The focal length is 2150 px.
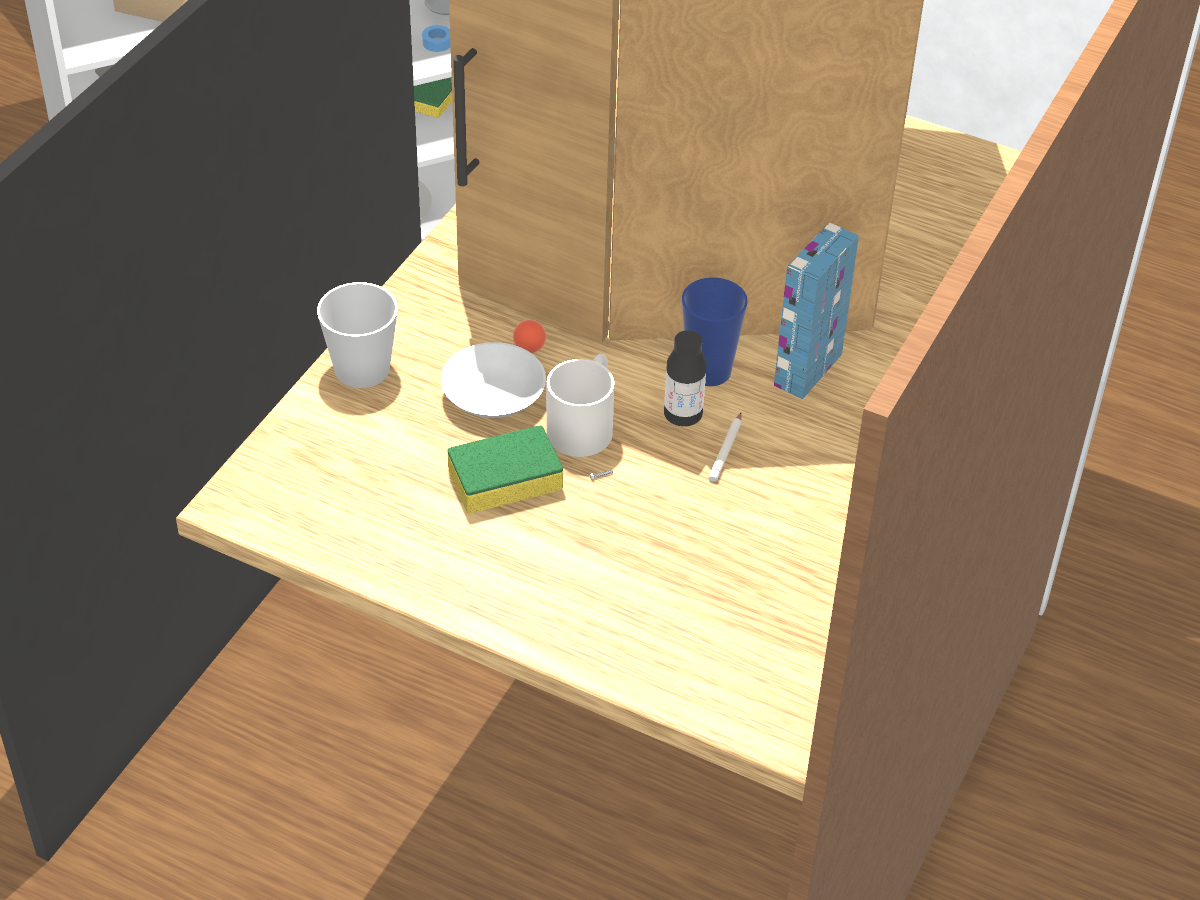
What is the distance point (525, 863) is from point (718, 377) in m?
0.916

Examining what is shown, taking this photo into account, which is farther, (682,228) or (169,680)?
(169,680)

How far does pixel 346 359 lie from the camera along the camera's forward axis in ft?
7.709

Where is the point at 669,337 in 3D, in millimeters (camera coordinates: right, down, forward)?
(79, -128, 2455)

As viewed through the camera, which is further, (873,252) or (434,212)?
(434,212)

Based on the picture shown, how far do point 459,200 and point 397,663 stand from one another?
1023 mm

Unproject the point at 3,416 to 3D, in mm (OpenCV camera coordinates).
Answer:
(-692, -39, 2494)

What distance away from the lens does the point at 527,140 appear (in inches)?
90.42

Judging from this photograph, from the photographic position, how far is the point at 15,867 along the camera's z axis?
2965mm

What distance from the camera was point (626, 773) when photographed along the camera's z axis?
309.7 cm

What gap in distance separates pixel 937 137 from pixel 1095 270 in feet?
1.167

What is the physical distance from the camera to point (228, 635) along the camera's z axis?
10.629 feet

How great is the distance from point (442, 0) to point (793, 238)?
1.611 metres

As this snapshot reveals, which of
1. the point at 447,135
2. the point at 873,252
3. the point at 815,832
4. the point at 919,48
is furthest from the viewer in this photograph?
the point at 447,135

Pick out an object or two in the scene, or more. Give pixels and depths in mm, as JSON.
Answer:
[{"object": "pen", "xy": [725, 448], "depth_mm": 2322}, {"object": "cup", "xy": [715, 322], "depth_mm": 2318}]

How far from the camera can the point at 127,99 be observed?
2497 millimetres

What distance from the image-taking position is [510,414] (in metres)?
2.334

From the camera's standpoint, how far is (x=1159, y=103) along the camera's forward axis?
245.6 centimetres
